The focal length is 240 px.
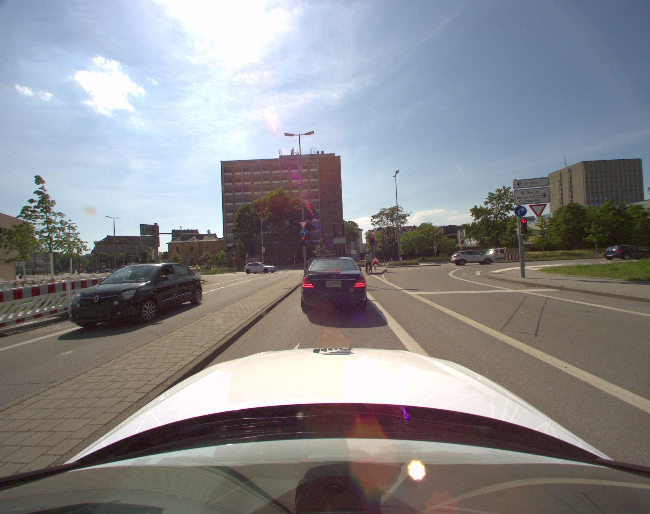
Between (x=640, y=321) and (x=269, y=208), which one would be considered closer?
(x=640, y=321)

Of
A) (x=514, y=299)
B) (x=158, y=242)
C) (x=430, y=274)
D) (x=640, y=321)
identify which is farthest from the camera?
(x=158, y=242)

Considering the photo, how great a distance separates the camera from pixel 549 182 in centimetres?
1260

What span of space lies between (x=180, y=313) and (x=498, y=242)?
187 feet

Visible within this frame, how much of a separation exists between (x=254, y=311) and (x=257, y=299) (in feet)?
6.47

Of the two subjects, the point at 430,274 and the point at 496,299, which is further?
the point at 430,274

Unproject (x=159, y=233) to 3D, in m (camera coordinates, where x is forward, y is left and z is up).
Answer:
(26.93, 18.78, 2.38)

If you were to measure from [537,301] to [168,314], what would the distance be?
1123 centimetres

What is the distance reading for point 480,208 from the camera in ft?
171

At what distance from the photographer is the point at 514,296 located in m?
8.65

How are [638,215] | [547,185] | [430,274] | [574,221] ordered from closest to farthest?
[547,185] < [430,274] < [574,221] < [638,215]

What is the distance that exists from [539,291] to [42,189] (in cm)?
2210

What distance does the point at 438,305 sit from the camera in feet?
24.0

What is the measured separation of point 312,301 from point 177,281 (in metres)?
4.56

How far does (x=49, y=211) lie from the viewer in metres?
11.6

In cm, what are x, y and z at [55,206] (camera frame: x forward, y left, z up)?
(1186, 1335, 234)

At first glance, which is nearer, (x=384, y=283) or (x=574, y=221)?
(x=384, y=283)

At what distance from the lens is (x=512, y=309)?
655 centimetres

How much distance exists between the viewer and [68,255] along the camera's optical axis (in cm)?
2171

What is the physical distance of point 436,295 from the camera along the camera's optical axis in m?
9.14

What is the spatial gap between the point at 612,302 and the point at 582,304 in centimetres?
104

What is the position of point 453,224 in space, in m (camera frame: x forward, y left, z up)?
(77.21, -39.43, 9.63)

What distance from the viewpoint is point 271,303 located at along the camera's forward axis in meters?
7.57
